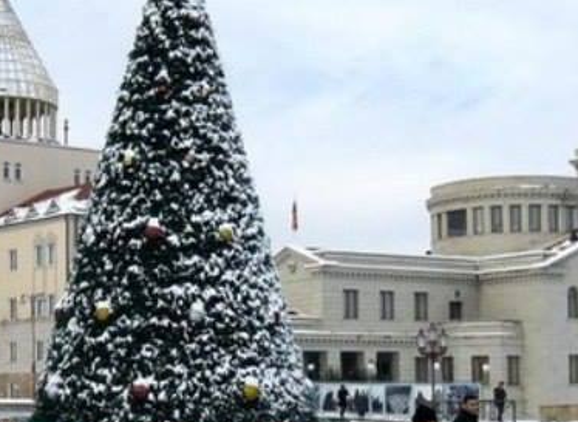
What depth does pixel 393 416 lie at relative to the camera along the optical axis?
67.9 metres

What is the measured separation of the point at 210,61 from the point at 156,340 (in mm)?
6658

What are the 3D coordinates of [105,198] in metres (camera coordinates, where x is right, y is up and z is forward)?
(-4.19, 0.28, 34.52)

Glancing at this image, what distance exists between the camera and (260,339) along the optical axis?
3398 centimetres

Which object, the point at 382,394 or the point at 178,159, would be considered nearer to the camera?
the point at 178,159

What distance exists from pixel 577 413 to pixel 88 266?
32.9 metres

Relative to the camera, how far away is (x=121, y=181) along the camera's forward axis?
34.3 metres

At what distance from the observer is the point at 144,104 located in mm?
34603

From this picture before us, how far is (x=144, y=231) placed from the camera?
33720 millimetres

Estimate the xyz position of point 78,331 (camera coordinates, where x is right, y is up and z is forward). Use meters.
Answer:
(-4.78, -2.73, 34.05)

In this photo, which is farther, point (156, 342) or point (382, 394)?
point (382, 394)

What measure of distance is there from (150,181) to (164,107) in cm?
175

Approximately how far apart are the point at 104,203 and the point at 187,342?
12.5 feet

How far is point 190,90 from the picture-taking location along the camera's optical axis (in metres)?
34.6

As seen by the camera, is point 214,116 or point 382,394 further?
point 382,394

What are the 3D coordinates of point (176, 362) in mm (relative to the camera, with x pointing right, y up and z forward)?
(-2477, -3349, 33300)

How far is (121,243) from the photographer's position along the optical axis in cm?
3394

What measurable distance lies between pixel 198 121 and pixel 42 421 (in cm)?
782

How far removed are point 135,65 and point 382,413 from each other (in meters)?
38.2

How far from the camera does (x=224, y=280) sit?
33.8 m

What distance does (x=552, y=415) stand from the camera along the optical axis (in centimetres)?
6307
